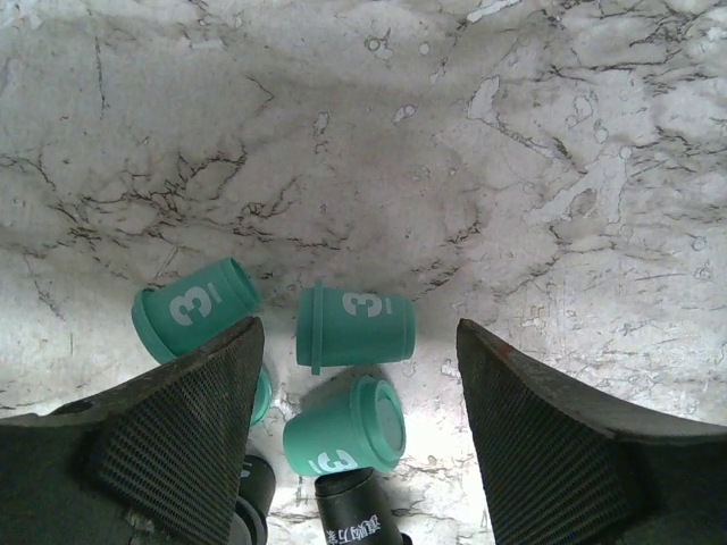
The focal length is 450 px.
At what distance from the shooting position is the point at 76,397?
0.204m

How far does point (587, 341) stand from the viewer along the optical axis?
0.182 metres

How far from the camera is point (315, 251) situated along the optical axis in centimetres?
18.9

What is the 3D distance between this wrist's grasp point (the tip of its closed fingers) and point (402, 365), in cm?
5.0

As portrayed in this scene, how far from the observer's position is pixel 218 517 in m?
0.107

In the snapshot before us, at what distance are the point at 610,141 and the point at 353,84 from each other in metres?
0.105

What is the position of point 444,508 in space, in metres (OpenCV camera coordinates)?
(0.036, 0.102, 0.193)

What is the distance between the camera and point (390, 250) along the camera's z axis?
0.186 metres

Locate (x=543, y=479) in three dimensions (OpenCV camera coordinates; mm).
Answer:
(32, 36, 78)

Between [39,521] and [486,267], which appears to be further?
[486,267]

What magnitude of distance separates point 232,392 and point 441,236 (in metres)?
0.105

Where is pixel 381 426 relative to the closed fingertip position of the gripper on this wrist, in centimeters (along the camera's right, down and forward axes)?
(1.3, 3.7, 1.1)

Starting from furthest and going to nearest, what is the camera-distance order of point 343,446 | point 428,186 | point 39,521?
point 428,186, point 343,446, point 39,521

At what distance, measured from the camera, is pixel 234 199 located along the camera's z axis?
7.48 inches

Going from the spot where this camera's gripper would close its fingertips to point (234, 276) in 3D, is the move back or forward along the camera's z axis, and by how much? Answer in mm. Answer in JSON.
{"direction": "forward", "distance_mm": 19}

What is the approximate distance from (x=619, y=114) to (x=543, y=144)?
0.103 feet

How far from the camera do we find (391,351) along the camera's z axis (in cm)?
16.5

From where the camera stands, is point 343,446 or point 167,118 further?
point 167,118

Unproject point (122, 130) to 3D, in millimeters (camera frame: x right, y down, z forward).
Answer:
(-105, -63, 192)

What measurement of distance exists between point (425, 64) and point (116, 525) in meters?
0.178

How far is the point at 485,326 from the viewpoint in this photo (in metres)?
0.185

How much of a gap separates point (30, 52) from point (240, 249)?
0.126m

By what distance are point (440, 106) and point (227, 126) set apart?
0.292ft

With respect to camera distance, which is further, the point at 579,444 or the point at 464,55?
the point at 464,55

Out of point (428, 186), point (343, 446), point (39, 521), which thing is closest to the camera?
point (39, 521)

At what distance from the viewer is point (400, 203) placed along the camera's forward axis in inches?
7.25

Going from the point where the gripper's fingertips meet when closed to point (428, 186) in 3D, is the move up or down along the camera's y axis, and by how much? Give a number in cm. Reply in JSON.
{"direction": "up", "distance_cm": 5.4}
